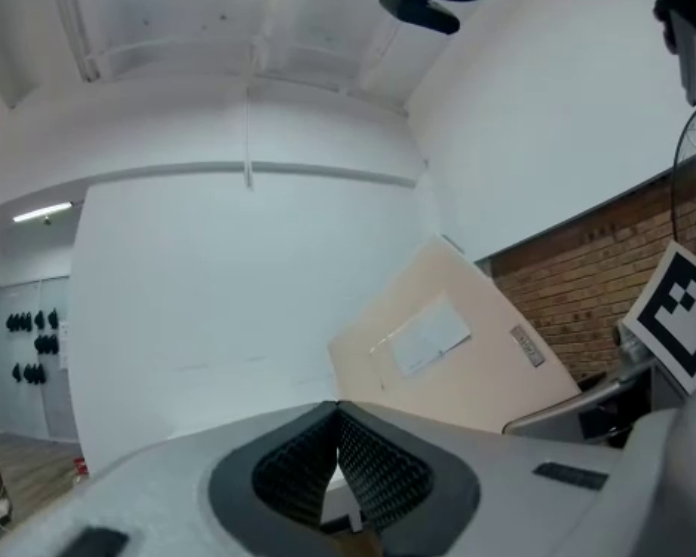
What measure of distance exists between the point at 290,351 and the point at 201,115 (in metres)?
1.652

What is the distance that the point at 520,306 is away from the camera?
130.7cm

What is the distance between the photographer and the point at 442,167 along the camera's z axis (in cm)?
165.9

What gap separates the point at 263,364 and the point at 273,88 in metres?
2.026

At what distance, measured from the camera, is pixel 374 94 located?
73.12 inches

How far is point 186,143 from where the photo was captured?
1.076 meters

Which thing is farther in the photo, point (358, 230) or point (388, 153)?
point (388, 153)

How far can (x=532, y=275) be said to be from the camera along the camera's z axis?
123.1 cm

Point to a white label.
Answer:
[451, 346]

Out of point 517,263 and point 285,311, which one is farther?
point 517,263

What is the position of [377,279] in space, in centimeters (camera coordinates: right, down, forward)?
(17.8, 0.8, 133.2)

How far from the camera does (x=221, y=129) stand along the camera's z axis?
119.3cm

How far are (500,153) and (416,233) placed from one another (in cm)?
81.3

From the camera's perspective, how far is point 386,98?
191.0cm

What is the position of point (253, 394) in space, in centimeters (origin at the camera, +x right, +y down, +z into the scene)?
(-43.3, 53.1, 89.6)

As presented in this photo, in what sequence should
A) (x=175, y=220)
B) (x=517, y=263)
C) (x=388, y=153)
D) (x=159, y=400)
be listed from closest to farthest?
(x=159, y=400), (x=175, y=220), (x=517, y=263), (x=388, y=153)

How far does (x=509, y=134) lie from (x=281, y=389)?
204.4 cm

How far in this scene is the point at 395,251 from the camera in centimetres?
145.3
